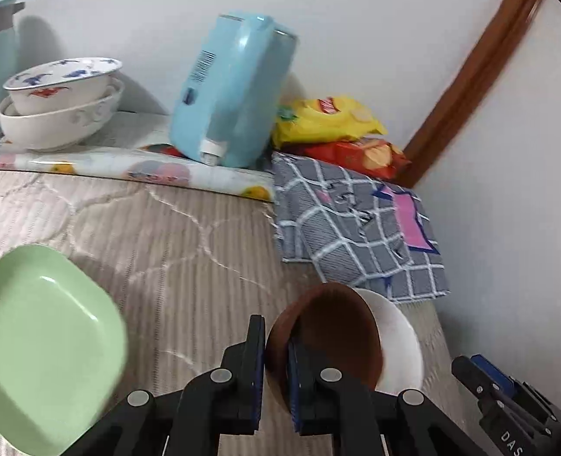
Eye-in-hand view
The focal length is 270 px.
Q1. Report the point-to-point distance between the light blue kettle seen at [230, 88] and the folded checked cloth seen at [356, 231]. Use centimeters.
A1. 21.7cm

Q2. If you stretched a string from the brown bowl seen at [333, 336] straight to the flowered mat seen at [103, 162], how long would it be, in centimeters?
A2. 29.7cm

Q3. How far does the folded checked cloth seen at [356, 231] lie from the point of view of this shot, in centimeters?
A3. 32.0cm

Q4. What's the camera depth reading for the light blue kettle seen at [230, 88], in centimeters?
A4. 22.3cm

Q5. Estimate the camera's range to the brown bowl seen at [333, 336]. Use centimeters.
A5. 13.3cm

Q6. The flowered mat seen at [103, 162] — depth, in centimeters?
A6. 25.4cm

